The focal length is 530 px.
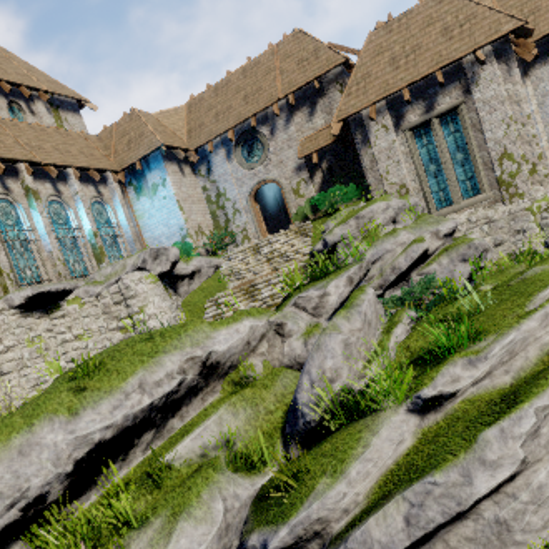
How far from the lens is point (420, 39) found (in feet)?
79.4

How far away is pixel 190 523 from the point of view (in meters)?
7.05

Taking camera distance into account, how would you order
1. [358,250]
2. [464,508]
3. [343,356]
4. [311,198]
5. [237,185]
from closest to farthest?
[464,508]
[343,356]
[358,250]
[311,198]
[237,185]

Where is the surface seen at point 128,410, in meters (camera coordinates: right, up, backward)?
(-2.42, -2.25, -8.37)

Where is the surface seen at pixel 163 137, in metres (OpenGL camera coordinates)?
(-5.95, 6.94, -29.01)

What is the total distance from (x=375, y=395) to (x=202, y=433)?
3.44 m

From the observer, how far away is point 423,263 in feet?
57.3

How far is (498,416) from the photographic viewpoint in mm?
5938

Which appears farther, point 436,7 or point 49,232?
point 436,7

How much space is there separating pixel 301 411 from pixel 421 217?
12.3 m

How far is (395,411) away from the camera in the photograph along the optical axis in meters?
7.00

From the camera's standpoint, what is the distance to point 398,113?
79.1 ft

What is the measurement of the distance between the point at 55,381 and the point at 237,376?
11.4ft

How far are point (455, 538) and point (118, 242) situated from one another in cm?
2382

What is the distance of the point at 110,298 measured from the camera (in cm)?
1956

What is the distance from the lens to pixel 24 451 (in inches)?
301

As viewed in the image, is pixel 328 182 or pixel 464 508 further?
pixel 328 182

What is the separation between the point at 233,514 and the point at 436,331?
3810 millimetres

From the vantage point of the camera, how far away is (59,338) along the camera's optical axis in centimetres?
1909

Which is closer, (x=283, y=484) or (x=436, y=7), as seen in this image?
(x=283, y=484)

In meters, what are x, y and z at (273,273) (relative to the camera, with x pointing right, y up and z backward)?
(-0.16, -0.10, -22.94)

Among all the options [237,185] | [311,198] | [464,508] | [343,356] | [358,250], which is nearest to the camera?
[464,508]

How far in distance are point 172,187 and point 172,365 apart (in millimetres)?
20260
